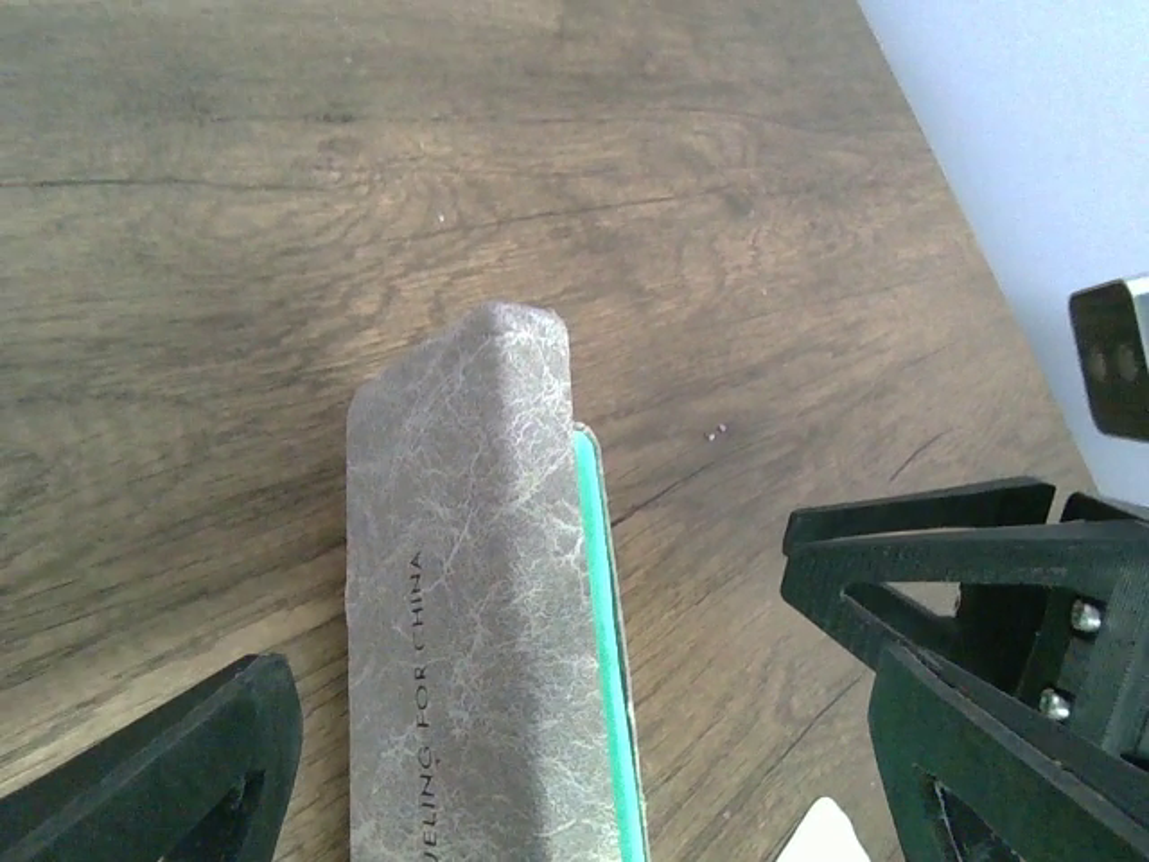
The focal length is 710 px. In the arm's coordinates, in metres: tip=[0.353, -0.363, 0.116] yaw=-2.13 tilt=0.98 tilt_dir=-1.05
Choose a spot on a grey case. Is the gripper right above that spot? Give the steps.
Grey case: at (480, 758)
Going straight down, the gripper lands at: (493, 699)
Gap right in the image ~ 0.001 m
Gap up in the image ~ -0.009 m
Image right, in the arm's axes = (cos(yaw), sin(yaw)) = (cos(-2.13), sin(-2.13)) = (-0.531, -0.848)
Image up, in the arm's axes = (-sin(yaw), cos(yaw)) = (0.848, -0.531)
Move = gap right * image right + gap up * image up = 0.001 * (-0.531, -0.848) + (-0.009) * (0.848, -0.531) = (-0.008, 0.004) m
New position = tip + move = (0.353, -0.363) + (-0.008, 0.004) = (0.345, -0.359) m
Length of the move = sqrt((-0.008)**2 + 0.004**2) = 0.009 m
Lined up (within 0.02 m)? 0.009 < 0.02, so yes
